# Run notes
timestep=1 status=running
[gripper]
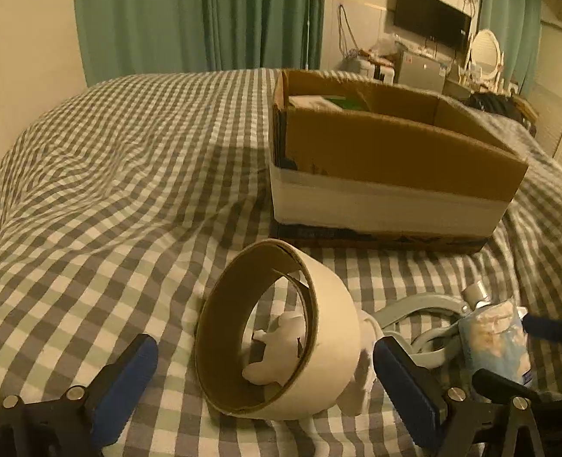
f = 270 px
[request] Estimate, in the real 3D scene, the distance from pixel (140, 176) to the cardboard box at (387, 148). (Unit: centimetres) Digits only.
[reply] 24.5
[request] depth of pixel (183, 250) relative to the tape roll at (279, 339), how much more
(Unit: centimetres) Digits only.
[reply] 4.7
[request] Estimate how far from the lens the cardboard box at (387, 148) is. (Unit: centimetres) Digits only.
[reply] 15.0
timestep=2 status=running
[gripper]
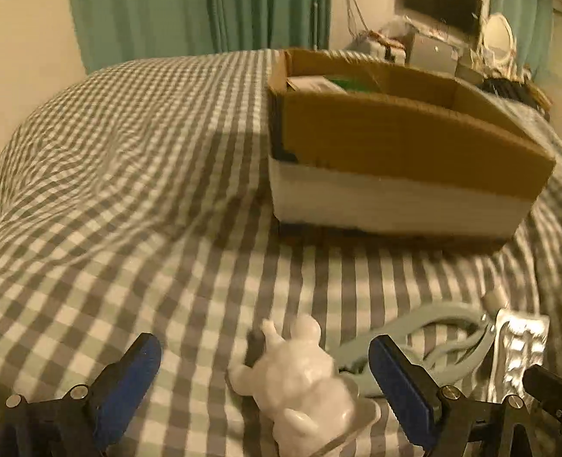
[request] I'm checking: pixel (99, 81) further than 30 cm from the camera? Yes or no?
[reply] yes
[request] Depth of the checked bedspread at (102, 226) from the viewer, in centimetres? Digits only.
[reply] 15.9
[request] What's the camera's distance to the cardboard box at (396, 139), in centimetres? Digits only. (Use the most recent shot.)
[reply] 12.3
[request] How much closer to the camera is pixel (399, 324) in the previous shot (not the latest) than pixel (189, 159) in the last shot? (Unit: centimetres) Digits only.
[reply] 10.2
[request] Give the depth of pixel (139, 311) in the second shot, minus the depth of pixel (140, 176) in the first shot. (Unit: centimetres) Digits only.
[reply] -15.0
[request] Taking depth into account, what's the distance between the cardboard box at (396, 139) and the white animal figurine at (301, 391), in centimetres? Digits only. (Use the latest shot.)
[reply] 12.7
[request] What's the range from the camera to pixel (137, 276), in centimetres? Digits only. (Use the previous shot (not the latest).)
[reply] 12.8
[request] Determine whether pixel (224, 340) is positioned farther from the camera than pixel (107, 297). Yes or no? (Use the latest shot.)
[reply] yes
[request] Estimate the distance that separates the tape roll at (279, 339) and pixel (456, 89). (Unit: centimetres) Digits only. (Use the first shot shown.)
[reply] 241.4
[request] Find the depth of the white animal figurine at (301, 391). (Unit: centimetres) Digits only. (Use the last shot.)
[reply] 9.5
